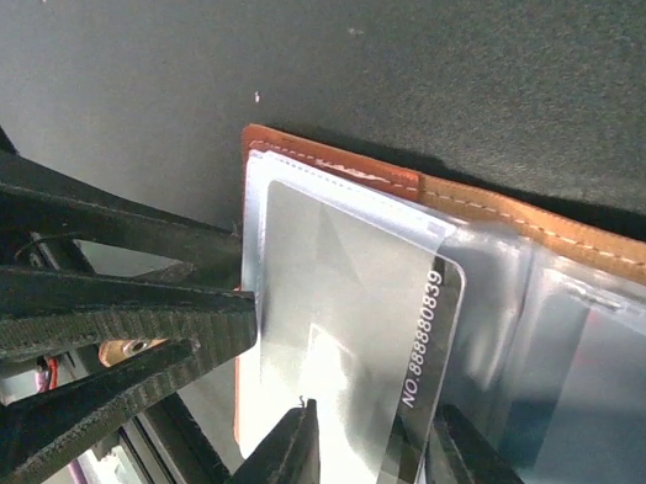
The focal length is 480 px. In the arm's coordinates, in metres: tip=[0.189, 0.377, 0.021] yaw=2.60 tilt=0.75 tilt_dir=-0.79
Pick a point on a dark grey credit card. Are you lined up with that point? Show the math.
Dark grey credit card: at (364, 286)
Where the gripper would land if it went straight down: (372, 430)
Offset right in the picture ≈ -0.004 m
Offset up in the picture ≈ 0.029 m
Picture right, in the arm's axes = (cos(yaw), sin(yaw)) = (cos(2.60), sin(2.60)) = (-0.857, 0.516)
Picture up, in the arm's axes = (-sin(yaw), cos(yaw)) = (-0.516, -0.857)
Move = offset right × picture right + offset up × picture up = -0.004 × (-0.857, 0.516) + 0.029 × (-0.516, -0.857) = (-0.012, -0.027) m
New position = tip + move = (0.189, 0.377) + (-0.012, -0.027) = (0.177, 0.350) m
Distance to move = √((-0.012)² + (-0.027)²) = 0.030 m
Lined up (within 0.02 m)? 0.030 ≥ 0.02, so no
